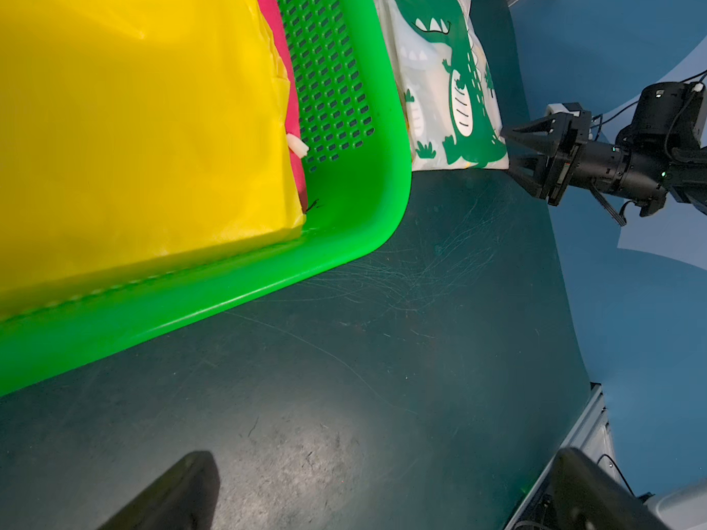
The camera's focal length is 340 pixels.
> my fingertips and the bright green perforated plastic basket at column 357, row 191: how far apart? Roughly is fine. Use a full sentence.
The fingertips are 7 in from the bright green perforated plastic basket.
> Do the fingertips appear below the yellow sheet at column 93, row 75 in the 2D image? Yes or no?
Yes.
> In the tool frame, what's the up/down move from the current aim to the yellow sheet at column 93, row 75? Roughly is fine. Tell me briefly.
Jog 3 in up.
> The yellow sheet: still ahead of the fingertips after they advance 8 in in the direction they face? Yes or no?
no
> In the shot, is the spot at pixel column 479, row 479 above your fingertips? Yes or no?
No.
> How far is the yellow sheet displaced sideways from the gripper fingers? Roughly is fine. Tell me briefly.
5 in left to line up with the yellow sheet.
